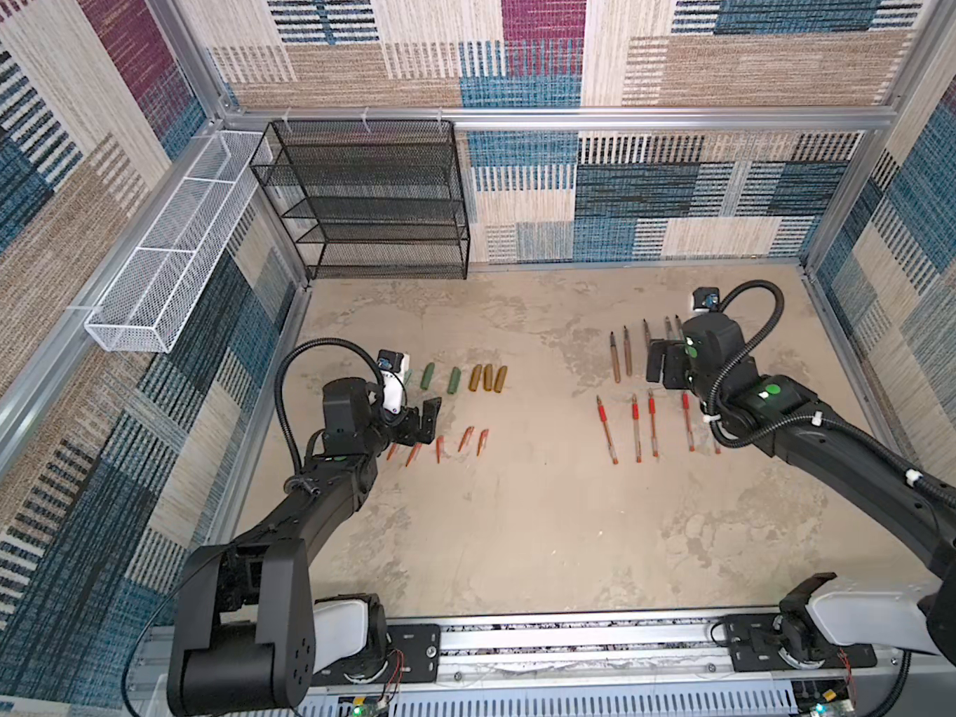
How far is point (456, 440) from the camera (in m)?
0.957
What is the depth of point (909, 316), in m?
0.946
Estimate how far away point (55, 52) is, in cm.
63.1
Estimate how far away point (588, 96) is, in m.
0.955
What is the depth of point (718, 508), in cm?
87.8
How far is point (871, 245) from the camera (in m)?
1.050
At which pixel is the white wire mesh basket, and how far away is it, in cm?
(146, 303), 71.9 cm
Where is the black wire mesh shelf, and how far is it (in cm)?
(361, 199), 111.3 cm
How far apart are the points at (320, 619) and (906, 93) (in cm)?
116.7
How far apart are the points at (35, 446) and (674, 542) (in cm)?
85.0
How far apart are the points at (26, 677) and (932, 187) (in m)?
1.394
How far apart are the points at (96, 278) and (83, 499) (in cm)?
27.7
